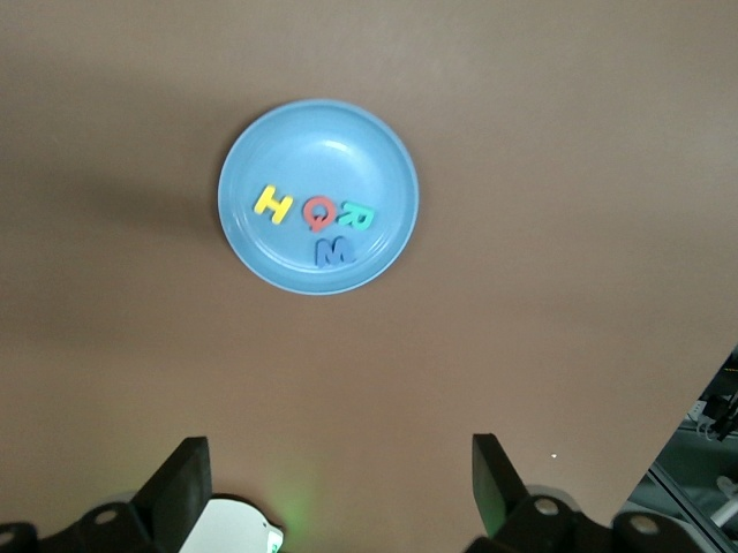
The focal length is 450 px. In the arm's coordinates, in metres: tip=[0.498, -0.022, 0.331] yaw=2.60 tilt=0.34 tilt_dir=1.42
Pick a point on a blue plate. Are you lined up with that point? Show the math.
Blue plate: pixel (318, 189)
Spot straight below the gripper: (315, 207)
Gap right in the image: about 0.005 m
Gap up in the image: about 0.017 m
Image right, in the arm's axes = (cos(yaw), sin(yaw)) = (cos(2.60), sin(2.60)) = (-0.857, 0.516)
Image up, in the arm's axes = (-sin(yaw), cos(yaw)) = (-0.516, -0.857)
Move = gap right * image right + gap up * image up = 0.005 * (-0.857, 0.516) + 0.017 * (-0.516, -0.857) = (-0.013, -0.012) m
New position = tip + move = (0.498, -0.022) + (-0.013, -0.012) = (0.485, -0.034) m
Length of the move = sqrt((-0.013)^2 + (-0.012)^2) = 0.018 m
Lined up (within 0.02 m)? 0.018 < 0.02, so yes
